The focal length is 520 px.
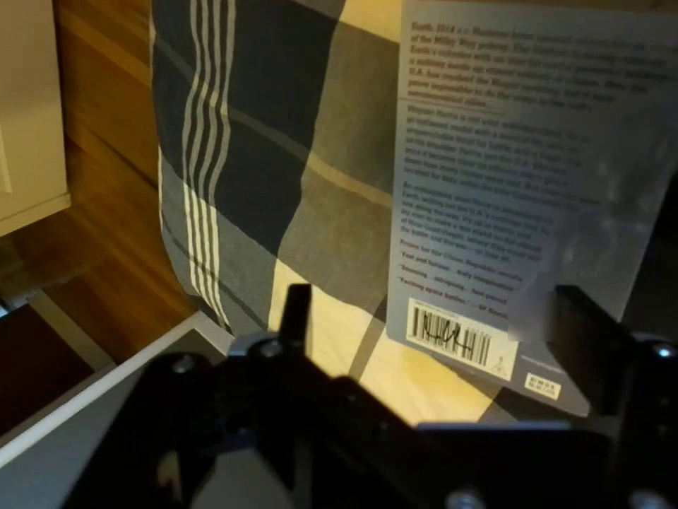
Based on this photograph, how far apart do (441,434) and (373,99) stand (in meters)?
0.187

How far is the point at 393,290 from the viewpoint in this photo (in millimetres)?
275

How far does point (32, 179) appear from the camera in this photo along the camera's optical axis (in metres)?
1.883

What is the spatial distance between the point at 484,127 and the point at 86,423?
160.8 cm

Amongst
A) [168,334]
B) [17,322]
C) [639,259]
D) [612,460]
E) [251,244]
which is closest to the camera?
[612,460]

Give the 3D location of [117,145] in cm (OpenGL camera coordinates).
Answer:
(-73.5, 36.0, -171.2)

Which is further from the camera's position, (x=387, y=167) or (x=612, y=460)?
(x=387, y=167)

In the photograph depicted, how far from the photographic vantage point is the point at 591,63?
0.571 ft

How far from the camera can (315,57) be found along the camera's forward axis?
0.844 feet

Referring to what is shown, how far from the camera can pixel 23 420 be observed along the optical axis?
2.525 m

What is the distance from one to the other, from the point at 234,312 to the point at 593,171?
1.009 feet

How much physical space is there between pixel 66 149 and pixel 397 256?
202.7 centimetres

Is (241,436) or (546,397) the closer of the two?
(241,436)

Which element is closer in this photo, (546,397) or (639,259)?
(639,259)

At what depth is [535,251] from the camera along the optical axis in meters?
0.215

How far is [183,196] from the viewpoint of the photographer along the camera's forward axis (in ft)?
1.270

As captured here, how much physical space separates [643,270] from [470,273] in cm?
6.8

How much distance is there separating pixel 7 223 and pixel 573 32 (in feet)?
7.223

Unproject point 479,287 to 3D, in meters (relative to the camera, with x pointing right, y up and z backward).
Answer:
(0.064, -0.015, -0.238)

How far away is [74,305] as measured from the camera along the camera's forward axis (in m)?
2.785

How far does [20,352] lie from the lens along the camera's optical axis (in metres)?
2.811

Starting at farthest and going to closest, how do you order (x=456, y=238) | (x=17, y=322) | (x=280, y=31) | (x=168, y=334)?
1. (x=17, y=322)
2. (x=168, y=334)
3. (x=280, y=31)
4. (x=456, y=238)

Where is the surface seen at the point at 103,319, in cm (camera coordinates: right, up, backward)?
(-119.5, -32.8, -261.0)
